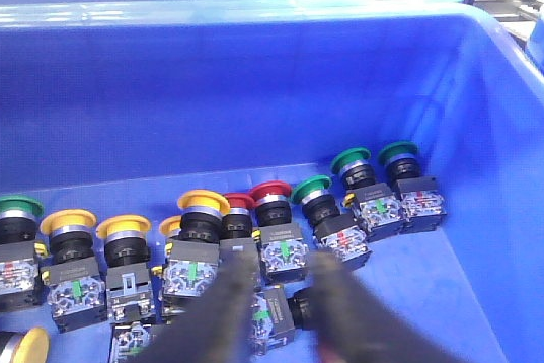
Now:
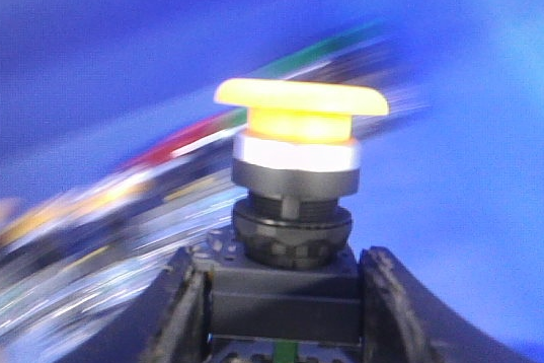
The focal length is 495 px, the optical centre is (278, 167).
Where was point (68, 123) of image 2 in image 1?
[187, 153]
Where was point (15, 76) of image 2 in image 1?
[175, 96]
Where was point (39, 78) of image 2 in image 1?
[189, 104]
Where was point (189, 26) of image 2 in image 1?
[314, 97]
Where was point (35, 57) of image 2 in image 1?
[197, 85]
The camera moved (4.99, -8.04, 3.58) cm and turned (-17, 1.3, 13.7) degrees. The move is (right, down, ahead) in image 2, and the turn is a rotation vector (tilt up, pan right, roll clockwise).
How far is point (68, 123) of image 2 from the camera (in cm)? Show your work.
Match in image 1: (187, 153)
Lens distortion: small
Without the rotation = (187, 153) rotated by (17, -1.3, -13.7) degrees = (152, 27)
Disparity in y = 27 − 123 = -96 px
Pixels from centre = 27 − 167 = -140 px
Depth = (focal length × move down − pixels from centre × move ahead) / disparity = (495 × (-8.04) − (-140) × 3.58) / (-96) = (-3979.8 − (-501.2)) / (-96) = -3478.6 / (-96) = 36.2 cm
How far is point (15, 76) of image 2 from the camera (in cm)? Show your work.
Match in image 1: (175, 96)
Lens distortion: small
Without the rotation = (175, 96) rotated by (17, -1.3, -13.7) degrees = (120, -33)
Disparity in y = -33 − 76 = -109 px
Pixels from centre = -33 − 167 = -200 px
Depth = (focal length × move down − pixels from centre × move ahead) / disparity = (495 × (-8.04) − (-200) × 3.58) / (-109) = (-3979.8 − (-716)) / (-109) = -3263.8 / (-109) = 29.9 cm
